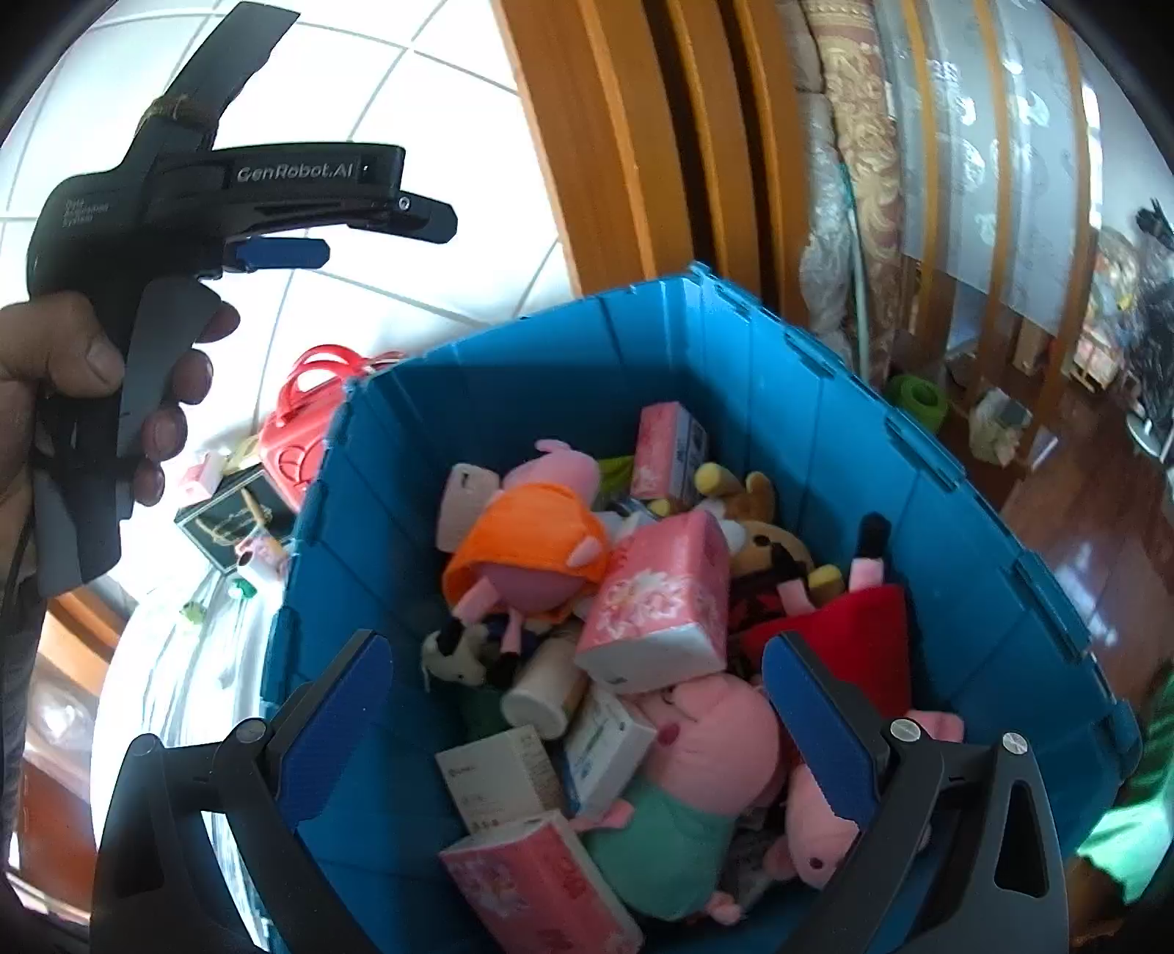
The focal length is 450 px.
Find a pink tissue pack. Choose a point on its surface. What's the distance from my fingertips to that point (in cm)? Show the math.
Where the fingertips would meet: pixel (582, 626), depth ≈ 12.9 cm
Pink tissue pack: pixel (654, 630), depth ≈ 24.2 cm
Ahead = object depth - fingertip depth = 24.2 - 12.9 = 11.3 cm
Right of the fingertips ≈ 4.1 cm
Down from the fingertips ≈ 3.5 cm
Total distance = sqrt(ahead^2 + right^2 + down^2) = sqrt(11.3^2 + 4.1^2 + 3.5^2) = 12.5 cm
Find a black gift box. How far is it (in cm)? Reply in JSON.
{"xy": [218, 521], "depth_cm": 66.3}
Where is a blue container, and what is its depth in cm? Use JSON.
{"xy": [401, 820], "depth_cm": 21.8}
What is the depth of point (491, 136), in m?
0.563
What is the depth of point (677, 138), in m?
0.556
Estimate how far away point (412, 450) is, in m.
0.490
